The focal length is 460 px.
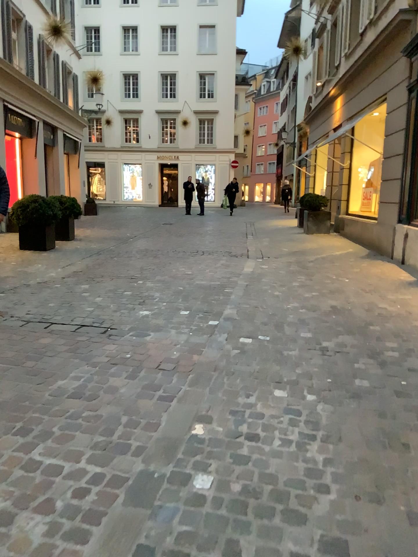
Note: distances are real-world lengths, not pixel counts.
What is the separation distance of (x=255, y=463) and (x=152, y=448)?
483 millimetres

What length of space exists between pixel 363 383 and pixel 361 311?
1.79 metres

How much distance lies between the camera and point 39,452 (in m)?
2.11

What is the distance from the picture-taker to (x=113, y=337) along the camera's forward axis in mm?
3609

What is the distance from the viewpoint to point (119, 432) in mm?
2287

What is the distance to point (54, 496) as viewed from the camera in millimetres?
1827

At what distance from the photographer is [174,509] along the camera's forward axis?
5.84 ft

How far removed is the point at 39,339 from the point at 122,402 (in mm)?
1255

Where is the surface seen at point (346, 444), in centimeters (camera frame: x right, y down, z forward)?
(68, 84, 226)

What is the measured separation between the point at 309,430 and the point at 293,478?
42 cm

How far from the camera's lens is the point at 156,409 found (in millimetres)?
2539

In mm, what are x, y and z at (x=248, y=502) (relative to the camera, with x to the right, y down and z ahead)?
(159, 913, 1828)

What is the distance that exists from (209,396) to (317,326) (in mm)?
1709

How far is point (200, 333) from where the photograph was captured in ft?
12.5

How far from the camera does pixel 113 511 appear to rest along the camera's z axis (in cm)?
175

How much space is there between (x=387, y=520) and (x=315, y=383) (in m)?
1.20

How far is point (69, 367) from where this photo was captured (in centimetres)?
303

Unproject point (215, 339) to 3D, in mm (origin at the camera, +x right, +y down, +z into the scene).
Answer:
(59, 535, 3676)
